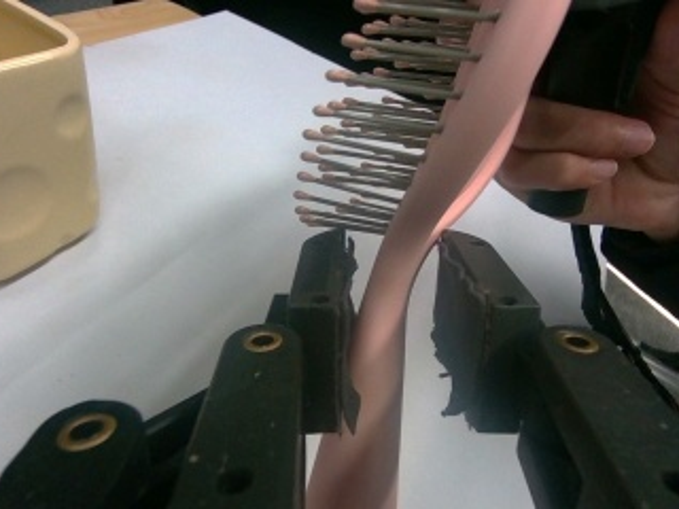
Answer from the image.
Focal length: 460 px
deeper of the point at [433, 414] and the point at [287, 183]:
point at [287, 183]
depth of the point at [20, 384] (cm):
20.4
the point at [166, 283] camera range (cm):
26.3
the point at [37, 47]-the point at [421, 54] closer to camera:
point at [421, 54]
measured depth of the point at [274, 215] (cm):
32.6
